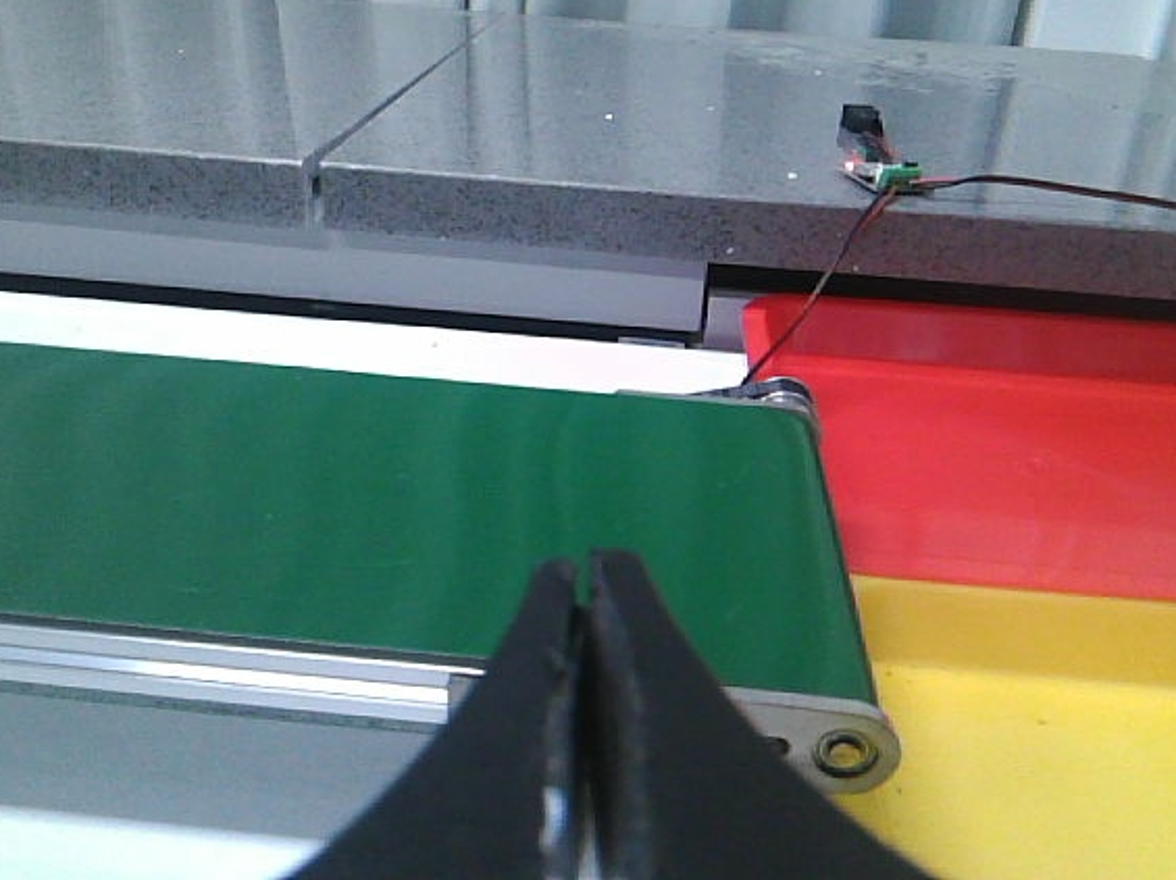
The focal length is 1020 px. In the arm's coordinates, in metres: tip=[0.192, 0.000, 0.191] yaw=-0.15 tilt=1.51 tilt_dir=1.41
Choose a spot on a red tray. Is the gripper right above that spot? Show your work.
Red tray: at (1008, 448)
Going straight down, the gripper lands: below the image
Error right in the image ≈ 0.214 m
Error up in the image ≈ 0.357 m
Image right, in the arm's axes = (cos(yaw), sin(yaw)) = (cos(-0.15), sin(-0.15)) = (0.989, -0.149)
Image up, in the arm's axes = (-sin(yaw), cos(yaw)) = (0.149, 0.989)
Move = error right * image right + error up * image up = 0.214 * (0.989, -0.149) + 0.357 * (0.149, 0.989) = (0.265, 0.321) m
Target = tip + move = (0.192, 0.000) + (0.265, 0.321) = (0.457, 0.321) m
Distance to move = sqrt(0.265^2 + 0.321^2) = 0.416 m
Lined up (within 0.02 m)? 0.416 >= 0.02, so no
